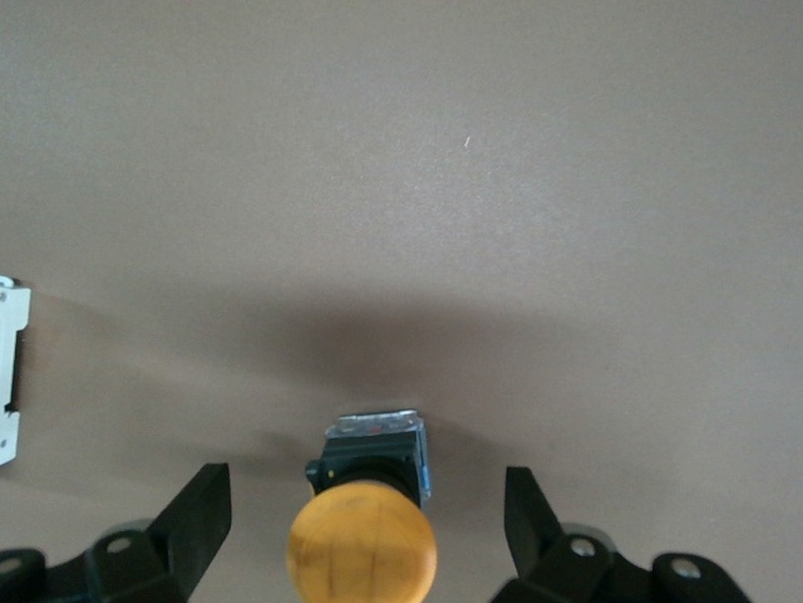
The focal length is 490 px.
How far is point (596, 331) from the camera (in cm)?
19.3
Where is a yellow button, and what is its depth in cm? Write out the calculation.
Position in the image: (360, 547)
Opposite edges: (289, 542), (434, 542)
Size in pixels = 434 − 289 = 145 px
Actual size ≈ 3.7 cm
Depth = focal length × actual size ÷ size in pixels = 490 × 3.7 ÷ 145 = 12.5 cm
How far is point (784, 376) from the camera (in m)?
0.192
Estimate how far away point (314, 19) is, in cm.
18.4
